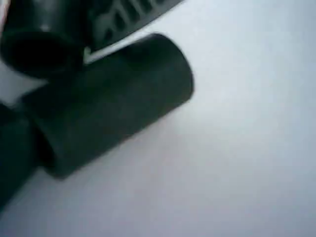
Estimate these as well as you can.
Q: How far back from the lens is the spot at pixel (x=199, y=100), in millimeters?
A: About 131 mm.
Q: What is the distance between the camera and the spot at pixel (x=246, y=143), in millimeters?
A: Approximately 142 mm.
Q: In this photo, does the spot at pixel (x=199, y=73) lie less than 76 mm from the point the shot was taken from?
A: no
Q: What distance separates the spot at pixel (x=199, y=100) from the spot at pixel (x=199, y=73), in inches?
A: approx 0.6 in
